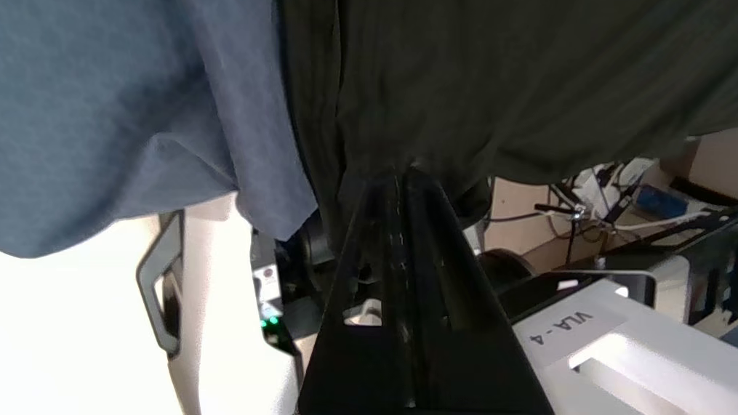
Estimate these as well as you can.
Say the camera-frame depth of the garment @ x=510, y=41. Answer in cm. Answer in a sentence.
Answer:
The garment @ x=510, y=41 sits about 21.9 cm away.
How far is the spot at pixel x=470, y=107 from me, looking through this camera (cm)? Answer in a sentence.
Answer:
It's about 22.6 cm away.
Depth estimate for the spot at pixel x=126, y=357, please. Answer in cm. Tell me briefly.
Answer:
Roughly 51.4 cm from the viewpoint.
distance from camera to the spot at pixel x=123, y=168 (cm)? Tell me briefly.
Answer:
Depth: 16.8 cm.
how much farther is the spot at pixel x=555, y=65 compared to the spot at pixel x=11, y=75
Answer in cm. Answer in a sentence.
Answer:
It's 11.3 cm deeper.
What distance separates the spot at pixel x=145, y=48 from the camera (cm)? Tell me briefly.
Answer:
15.0 cm, roughly.
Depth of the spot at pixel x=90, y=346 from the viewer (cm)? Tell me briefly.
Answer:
Close to 48.6 cm.
